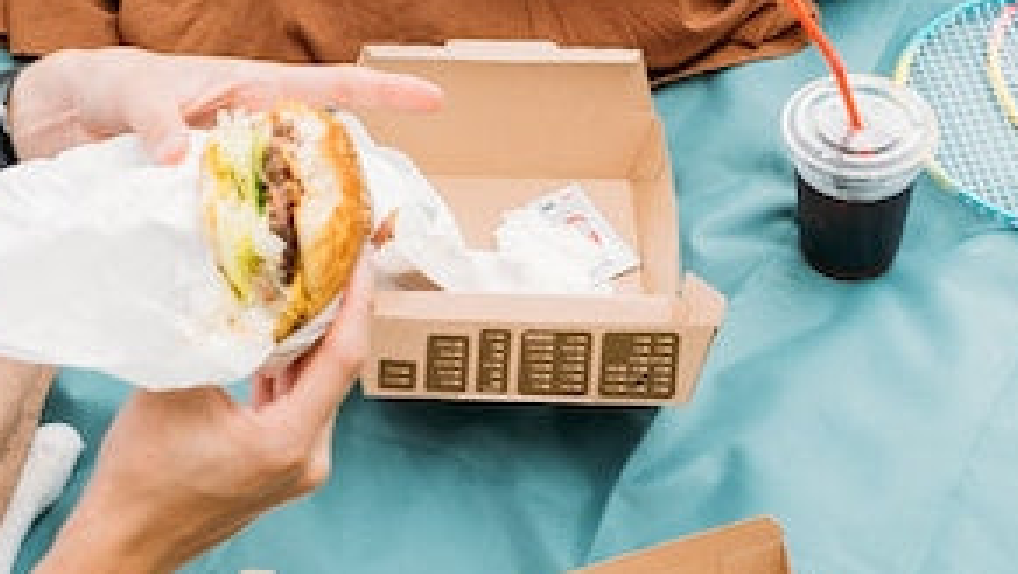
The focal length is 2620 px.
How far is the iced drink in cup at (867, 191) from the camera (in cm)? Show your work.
Edges: (857, 74), (857, 281)
True span ≈ 24.9 cm
Span in pixels = 281 − 74 = 207 px
Distance from the camera = focal length × true span ÷ span in pixels = 2620 × 24.9 ÷ 207 = 315.2 cm
